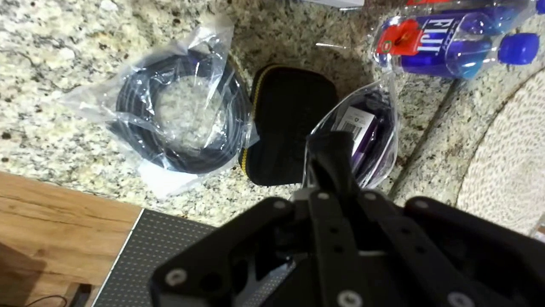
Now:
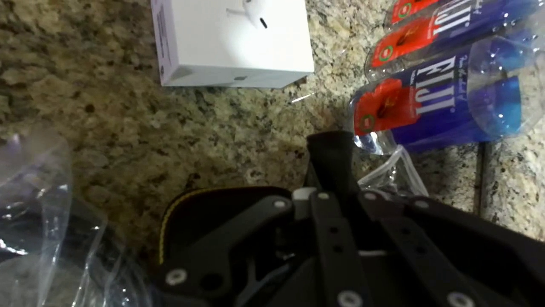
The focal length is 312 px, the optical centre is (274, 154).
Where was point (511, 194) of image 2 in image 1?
[454, 114]
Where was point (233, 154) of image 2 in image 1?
[298, 47]
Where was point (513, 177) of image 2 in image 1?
[461, 104]
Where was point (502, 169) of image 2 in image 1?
[457, 98]
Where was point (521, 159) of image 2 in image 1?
[471, 95]
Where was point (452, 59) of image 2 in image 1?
[451, 20]
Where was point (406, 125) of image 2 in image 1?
[409, 55]
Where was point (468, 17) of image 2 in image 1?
out of view
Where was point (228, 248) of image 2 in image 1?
on the gripper
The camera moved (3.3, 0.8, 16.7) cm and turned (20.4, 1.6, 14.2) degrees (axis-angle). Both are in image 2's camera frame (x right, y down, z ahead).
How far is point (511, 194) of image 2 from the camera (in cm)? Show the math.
Same point in image 1: (454, 114)
Lens distortion: small
With the camera's turn undone = (454, 114) rotated by (-20.4, -1.6, -14.2) degrees = (440, 183)
Parallax in x = 440 - 511 = -71 px
Pixels from centre = 440 - 274 = 166 px
Depth = (focal length * move right - pixels from centre * move ahead) / parallax = (312 * 3.3 - 166 * 16.7) / (-71) = (1029.6 - 2772.2) / (-71) = -1742.6 / (-71) = 24.5 cm
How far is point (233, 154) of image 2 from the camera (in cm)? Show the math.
Same point in image 1: (298, 47)
Lens distortion: small
With the camera's turn undone = (298, 47) rotated by (-20.4, -1.6, -14.2) degrees = (276, 160)
Parallax in x = 276 - 233 = 43 px
Pixels from centre = 276 - 274 = 2 px
Depth = (focal length * move right - pixels from centre * move ahead) / parallax = (312 * 3.3 - 2 * 16.7) / 43 = (1029.6 - 33.4) / 43 = 996.2 / 43 = 23.2 cm
